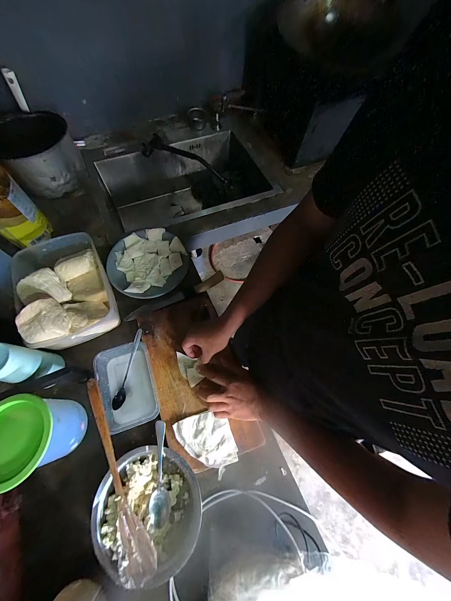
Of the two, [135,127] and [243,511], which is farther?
[135,127]

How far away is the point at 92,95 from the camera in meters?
0.76

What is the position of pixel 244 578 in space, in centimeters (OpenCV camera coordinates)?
(3.0, 45.5, 36.4)

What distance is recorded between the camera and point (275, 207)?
77.7cm

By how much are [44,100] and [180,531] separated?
125.1cm

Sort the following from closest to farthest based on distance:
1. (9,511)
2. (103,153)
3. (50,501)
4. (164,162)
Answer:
(9,511), (50,501), (103,153), (164,162)

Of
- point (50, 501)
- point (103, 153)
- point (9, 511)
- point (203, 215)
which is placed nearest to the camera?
point (9, 511)

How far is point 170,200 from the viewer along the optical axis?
1.06 meters

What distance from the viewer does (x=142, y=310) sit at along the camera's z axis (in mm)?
574

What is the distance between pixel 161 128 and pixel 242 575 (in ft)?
4.13

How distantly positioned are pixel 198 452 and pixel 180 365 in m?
0.18

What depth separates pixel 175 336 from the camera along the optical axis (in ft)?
1.78

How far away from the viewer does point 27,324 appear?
433 millimetres

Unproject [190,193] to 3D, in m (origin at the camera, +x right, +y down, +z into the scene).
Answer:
(-0.172, -0.510, 1.076)

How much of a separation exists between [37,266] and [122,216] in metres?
0.54

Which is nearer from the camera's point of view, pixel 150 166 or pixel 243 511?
pixel 243 511

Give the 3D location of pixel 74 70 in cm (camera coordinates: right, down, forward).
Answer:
(-45.4, -68.4, 66.3)

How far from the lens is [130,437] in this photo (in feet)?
1.51

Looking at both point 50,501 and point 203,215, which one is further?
point 203,215

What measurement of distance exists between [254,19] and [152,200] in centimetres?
69.3

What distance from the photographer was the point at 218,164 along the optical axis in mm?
990

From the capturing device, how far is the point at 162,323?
551 mm

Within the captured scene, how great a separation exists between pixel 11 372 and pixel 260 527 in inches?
20.94
